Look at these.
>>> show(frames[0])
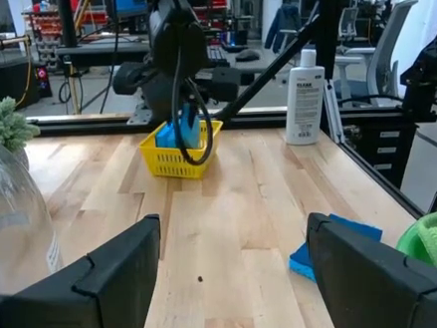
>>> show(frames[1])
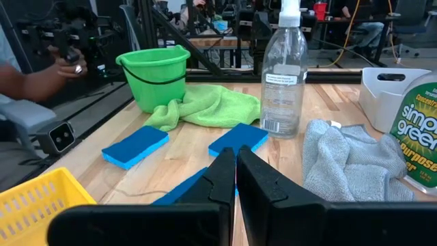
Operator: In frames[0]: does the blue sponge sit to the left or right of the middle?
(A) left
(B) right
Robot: B
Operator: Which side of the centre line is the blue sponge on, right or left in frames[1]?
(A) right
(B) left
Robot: B
